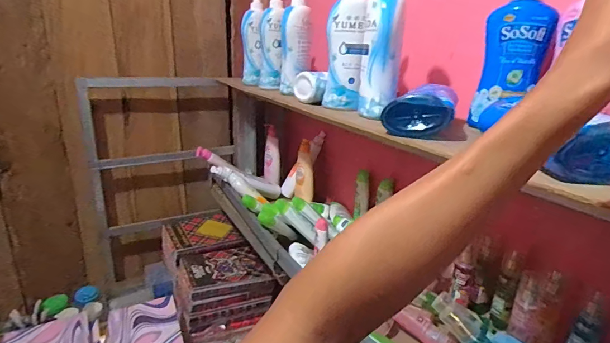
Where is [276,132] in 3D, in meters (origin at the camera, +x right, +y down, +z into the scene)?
(-0.099, -0.139, 1.252)

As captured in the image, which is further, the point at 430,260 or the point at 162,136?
the point at 162,136

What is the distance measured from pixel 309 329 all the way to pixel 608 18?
270mm

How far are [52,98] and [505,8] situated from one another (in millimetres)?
1310

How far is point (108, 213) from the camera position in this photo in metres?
1.32

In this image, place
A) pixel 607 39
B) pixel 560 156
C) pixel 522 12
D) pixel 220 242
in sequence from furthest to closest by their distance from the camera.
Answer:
pixel 220 242 > pixel 522 12 > pixel 560 156 > pixel 607 39

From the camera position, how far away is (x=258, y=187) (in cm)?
112.3

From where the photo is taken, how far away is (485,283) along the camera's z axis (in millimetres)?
683

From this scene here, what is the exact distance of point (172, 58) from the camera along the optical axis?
3.979ft

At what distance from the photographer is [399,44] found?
24.17 inches

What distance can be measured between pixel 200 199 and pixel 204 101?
415mm

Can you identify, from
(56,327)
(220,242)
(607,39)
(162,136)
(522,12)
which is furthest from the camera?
(162,136)

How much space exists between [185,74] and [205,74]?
8.0 centimetres

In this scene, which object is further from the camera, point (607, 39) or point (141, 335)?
point (141, 335)

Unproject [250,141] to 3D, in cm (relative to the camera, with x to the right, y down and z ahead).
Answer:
(-20.0, -11.2, 130.8)

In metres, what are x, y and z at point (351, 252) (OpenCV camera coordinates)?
(0.033, 0.057, 0.251)

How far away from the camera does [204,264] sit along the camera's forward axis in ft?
3.57

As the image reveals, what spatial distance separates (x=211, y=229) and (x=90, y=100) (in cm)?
56.3

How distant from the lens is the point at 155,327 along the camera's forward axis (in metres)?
0.89

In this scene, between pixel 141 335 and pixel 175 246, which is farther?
pixel 175 246

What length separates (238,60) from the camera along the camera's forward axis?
1.35 metres

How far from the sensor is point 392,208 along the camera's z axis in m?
0.25

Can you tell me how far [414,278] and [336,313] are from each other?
6.0 cm
